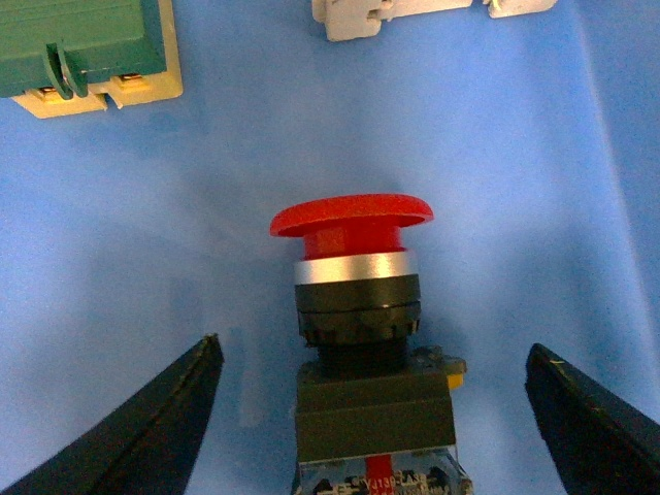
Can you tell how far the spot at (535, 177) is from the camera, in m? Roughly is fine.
0.13

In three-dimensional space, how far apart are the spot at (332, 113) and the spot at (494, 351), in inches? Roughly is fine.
4

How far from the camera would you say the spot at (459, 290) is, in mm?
125

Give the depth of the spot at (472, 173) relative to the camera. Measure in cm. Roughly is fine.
13

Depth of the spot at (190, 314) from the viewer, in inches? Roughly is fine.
5

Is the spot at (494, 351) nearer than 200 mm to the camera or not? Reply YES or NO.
YES

